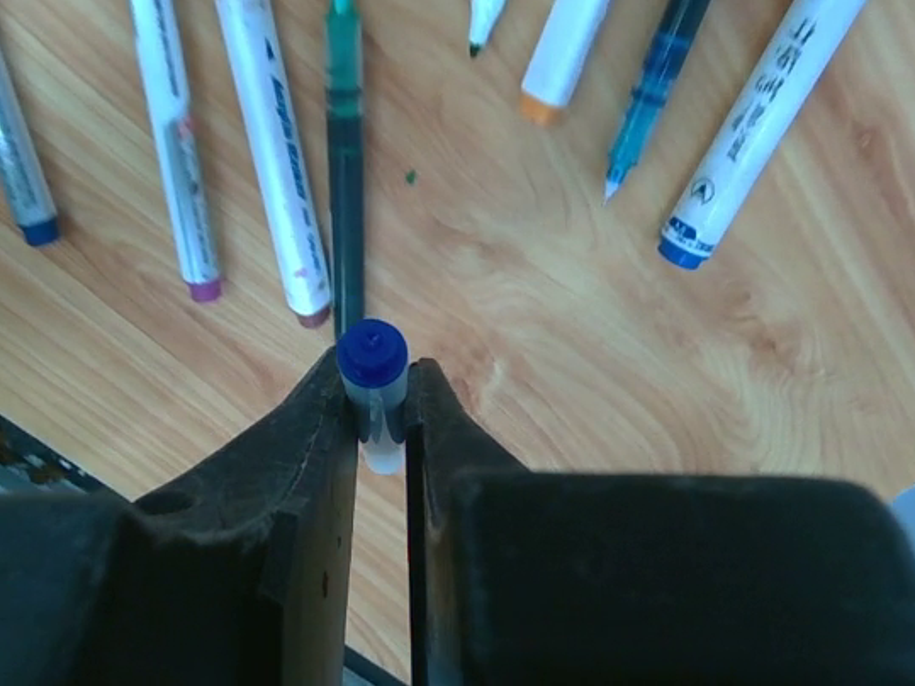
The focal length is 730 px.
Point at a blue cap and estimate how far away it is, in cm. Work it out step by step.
Location: (370, 345)
Opposite edges: (336, 354), (406, 354)
Size in the image = 406 - 336 = 70 px
Real size ≈ 1.1 cm
Depth = focal length × real size / size in the image = 730 × 1.1 / 70 = 11.5 cm
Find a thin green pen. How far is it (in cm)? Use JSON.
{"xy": [345, 22], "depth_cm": 17.5}
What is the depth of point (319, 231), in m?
0.21
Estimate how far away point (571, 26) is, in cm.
17.7
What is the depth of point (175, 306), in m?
0.22
